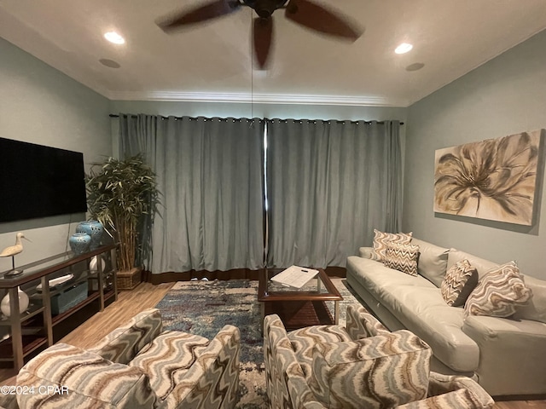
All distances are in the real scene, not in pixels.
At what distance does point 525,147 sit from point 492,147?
10.7 inches

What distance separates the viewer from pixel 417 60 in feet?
7.90

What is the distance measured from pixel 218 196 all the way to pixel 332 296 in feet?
6.89

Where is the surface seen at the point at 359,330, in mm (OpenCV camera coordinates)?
(535, 777, 1477)

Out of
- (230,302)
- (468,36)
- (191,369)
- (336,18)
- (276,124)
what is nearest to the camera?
(191,369)

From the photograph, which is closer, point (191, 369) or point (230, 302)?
point (191, 369)

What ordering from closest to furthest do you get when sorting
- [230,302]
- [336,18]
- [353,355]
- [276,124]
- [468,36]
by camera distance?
[353,355] < [336,18] < [468,36] < [230,302] < [276,124]

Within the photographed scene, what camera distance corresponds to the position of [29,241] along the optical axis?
2.23m

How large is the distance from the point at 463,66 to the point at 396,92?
2.72 feet

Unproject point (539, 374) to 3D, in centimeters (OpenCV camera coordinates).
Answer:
(171, 109, 154)

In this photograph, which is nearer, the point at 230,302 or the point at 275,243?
the point at 230,302

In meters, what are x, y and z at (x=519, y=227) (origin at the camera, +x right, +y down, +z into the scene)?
(2.08, 0.20, 2.02)

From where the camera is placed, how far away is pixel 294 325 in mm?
2084

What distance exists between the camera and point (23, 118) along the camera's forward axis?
217 centimetres

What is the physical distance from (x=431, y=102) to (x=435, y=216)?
145 cm

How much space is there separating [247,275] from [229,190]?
1305mm

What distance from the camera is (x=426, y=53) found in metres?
2.28

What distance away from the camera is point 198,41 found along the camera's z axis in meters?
2.14

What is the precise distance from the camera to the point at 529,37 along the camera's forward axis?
194 centimetres

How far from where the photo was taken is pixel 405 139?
3.62 meters

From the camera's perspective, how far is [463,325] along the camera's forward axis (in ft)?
5.39

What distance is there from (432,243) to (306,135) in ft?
7.21

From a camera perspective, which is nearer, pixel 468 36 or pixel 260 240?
pixel 468 36
